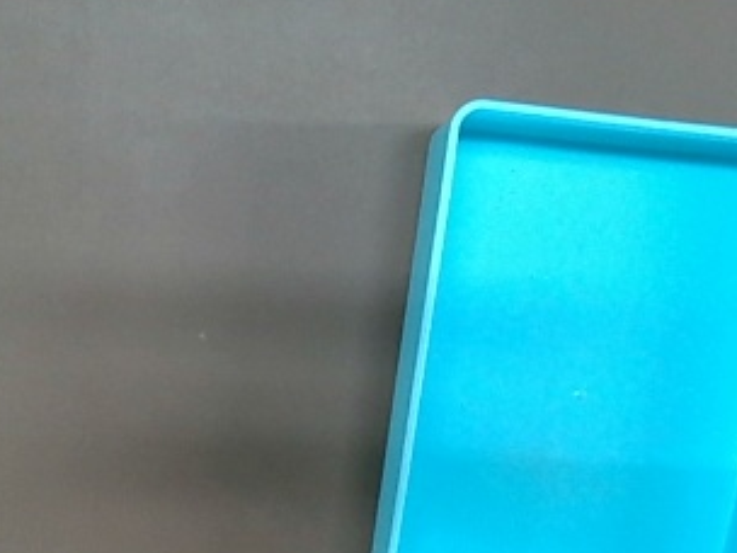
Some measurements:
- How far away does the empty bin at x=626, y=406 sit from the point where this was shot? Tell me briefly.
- About 587 millimeters.
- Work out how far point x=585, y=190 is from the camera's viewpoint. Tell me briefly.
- Close to 565 millimeters.
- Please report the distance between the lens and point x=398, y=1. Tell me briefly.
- Looks like 539 millimeters.
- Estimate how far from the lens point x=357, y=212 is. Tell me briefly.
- Somewhere near 552 millimeters.
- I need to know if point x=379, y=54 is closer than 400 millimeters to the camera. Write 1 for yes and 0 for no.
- 0
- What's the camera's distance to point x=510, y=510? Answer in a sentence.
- That's 589 millimeters.
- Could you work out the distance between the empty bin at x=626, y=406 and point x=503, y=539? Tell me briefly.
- Somewhere around 111 millimeters.
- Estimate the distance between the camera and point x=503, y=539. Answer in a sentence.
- Point x=503, y=539 sits about 591 millimeters away.
